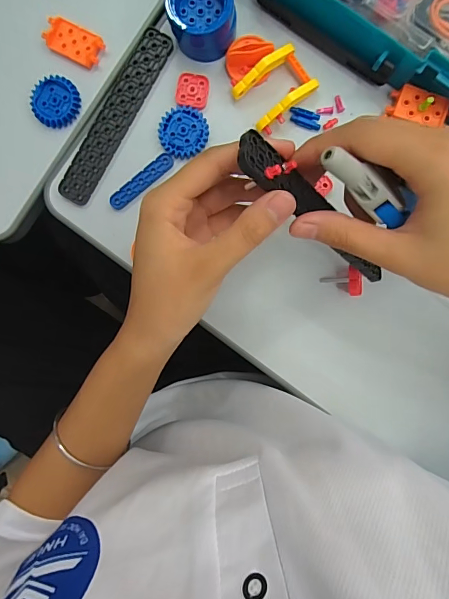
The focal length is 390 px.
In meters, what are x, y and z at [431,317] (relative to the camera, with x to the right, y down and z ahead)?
(0.165, 0.015, 0.313)

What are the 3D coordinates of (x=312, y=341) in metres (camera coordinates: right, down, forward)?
(0.072, 0.034, 0.322)

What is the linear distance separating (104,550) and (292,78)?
0.346 m

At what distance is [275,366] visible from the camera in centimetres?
32.3

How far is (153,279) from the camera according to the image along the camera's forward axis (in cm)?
23.3

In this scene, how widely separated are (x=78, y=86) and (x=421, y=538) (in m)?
0.379

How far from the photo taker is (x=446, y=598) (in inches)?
5.82

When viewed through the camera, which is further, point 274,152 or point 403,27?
point 403,27

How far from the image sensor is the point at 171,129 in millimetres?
314

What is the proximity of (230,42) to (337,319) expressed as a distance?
236 mm

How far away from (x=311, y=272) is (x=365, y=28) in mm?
180

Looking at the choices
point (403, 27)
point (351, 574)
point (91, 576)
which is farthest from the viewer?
point (403, 27)

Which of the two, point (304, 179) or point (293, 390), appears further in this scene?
point (293, 390)

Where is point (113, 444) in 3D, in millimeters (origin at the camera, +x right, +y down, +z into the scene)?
(-88, 114, 309)

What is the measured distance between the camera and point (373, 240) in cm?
20.9

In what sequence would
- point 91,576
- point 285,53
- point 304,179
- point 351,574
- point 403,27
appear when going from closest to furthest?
1. point 351,574
2. point 91,576
3. point 304,179
4. point 403,27
5. point 285,53

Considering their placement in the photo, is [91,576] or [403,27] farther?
[403,27]

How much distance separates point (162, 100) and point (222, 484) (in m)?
0.284

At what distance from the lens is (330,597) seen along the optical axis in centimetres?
15.1

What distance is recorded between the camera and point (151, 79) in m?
0.317

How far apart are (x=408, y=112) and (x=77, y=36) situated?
0.272 m

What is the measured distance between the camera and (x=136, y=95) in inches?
12.52

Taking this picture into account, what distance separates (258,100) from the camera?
32.1cm
